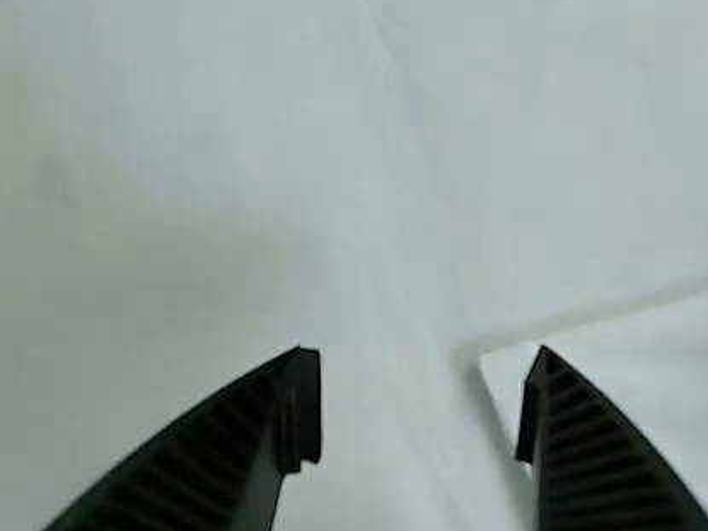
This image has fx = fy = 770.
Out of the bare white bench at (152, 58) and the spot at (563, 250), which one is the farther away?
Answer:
The bare white bench at (152, 58)
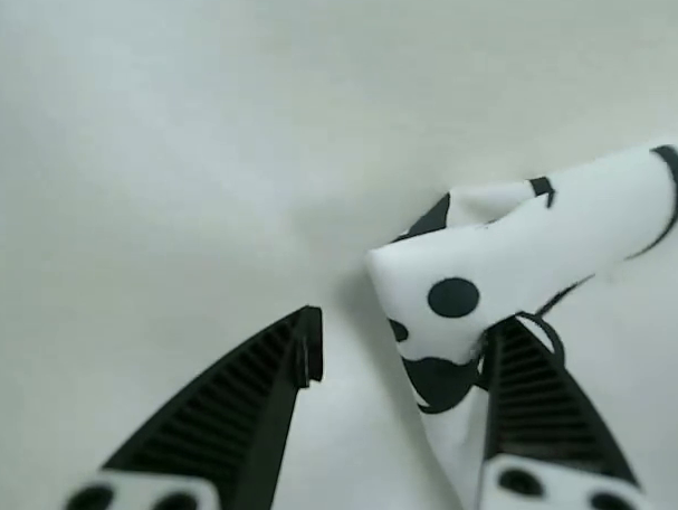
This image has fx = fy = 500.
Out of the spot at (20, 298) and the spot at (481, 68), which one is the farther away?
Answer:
The spot at (20, 298)
